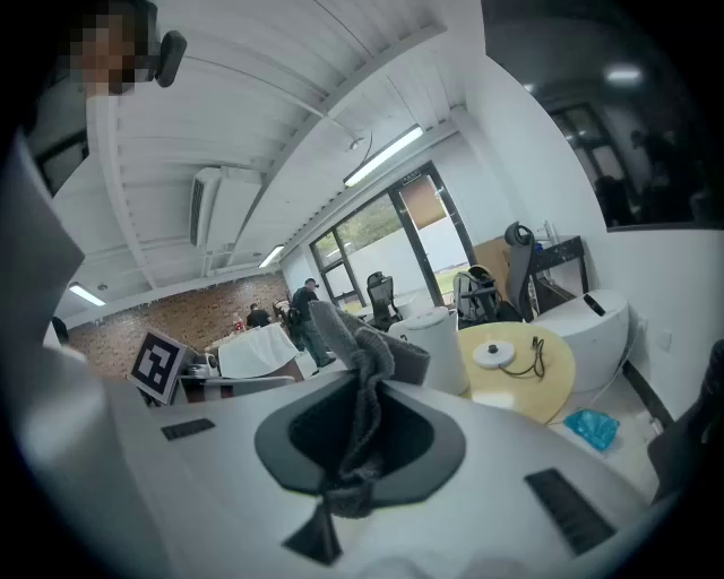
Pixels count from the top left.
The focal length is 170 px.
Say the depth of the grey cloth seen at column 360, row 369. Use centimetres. 9.7 cm from the camera.
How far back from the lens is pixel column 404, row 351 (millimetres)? About 106 mm from the camera.
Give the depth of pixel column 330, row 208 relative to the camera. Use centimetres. It's 321.9 cm away.
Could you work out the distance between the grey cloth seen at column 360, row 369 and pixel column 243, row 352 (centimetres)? Roughly 85.9 cm in a straight line.
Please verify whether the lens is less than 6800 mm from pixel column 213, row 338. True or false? true
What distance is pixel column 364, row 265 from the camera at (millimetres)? It's roughly 3614 mm from the lens.
